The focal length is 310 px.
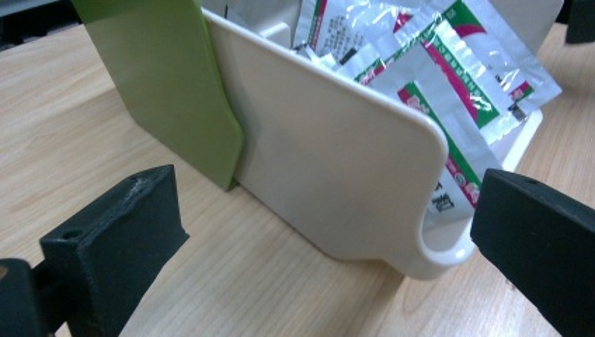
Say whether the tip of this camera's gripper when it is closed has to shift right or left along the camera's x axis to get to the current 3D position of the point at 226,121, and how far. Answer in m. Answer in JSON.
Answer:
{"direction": "left", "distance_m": 0.042}

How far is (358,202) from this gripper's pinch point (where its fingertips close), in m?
0.02

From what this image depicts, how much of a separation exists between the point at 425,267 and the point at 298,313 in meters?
0.07

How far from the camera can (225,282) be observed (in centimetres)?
16.2

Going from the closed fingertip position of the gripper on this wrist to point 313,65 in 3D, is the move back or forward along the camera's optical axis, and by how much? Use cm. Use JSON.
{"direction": "back", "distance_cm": 2.0}

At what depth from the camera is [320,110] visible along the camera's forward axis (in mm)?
102

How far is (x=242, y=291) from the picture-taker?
0.16 meters

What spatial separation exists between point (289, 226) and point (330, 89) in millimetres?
110

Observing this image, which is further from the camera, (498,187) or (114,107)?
(114,107)

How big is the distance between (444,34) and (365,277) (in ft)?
0.45

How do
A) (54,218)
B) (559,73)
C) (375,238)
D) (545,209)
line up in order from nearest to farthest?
(545,209)
(375,238)
(54,218)
(559,73)

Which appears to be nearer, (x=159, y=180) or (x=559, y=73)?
(x=159, y=180)

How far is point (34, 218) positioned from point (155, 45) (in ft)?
0.46

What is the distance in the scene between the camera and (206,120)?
15.4 cm

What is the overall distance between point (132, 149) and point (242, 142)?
132mm

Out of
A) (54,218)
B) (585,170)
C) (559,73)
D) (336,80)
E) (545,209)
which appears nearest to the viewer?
(545,209)

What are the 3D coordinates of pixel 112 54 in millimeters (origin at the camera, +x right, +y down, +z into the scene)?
(-116, -72, 190)

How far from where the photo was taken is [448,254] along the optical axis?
0.365 ft

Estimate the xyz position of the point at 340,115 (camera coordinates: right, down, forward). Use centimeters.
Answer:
(1.4, -1.7, 9.8)

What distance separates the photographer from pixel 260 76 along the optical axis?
11.3 cm

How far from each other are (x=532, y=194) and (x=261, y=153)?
110 millimetres

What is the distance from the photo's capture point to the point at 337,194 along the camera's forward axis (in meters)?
0.13

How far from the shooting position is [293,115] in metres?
0.11

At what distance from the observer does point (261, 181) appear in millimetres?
172

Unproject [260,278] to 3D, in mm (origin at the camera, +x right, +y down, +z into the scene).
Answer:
(-20, 59, 164)

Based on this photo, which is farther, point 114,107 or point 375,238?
point 114,107

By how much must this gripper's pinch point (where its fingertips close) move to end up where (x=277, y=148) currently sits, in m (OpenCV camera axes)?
(-0.019, -0.017, 0.024)
